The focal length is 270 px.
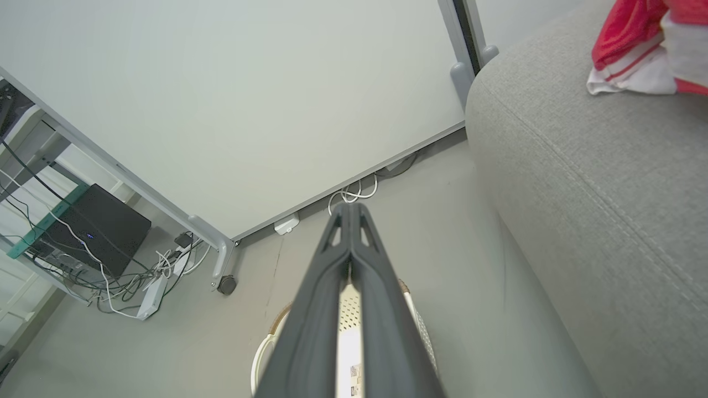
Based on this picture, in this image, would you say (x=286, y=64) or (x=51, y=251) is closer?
(x=286, y=64)

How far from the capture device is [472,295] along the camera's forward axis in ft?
1.704

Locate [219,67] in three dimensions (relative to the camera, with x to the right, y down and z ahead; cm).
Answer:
(-31.5, -31.1, 63.4)

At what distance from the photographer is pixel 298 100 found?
697mm

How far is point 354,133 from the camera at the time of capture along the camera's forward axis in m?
0.767

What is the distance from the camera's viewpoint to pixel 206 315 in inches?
36.07

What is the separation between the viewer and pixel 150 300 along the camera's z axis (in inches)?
44.98

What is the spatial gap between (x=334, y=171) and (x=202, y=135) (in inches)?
15.22

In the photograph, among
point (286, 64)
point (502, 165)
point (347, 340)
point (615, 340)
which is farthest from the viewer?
point (286, 64)

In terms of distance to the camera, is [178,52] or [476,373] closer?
[476,373]

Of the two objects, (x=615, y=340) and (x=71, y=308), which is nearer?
(x=615, y=340)

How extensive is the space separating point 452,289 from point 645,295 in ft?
1.344

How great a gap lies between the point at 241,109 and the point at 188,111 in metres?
0.139

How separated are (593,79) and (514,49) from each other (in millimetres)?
185

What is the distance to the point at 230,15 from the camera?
568mm

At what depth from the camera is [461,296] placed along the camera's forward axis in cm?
53.0

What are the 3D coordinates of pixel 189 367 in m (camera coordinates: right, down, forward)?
(-0.489, 0.514, 0.791)

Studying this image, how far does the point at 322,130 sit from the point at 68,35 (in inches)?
24.27

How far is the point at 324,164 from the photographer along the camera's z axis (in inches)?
32.66

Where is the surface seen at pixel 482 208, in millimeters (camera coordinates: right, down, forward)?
(313, 26, 638)

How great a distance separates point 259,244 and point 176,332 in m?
0.419

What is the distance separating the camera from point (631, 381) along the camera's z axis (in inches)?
6.98

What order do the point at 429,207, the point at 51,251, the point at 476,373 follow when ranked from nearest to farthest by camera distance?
the point at 476,373 < the point at 429,207 < the point at 51,251
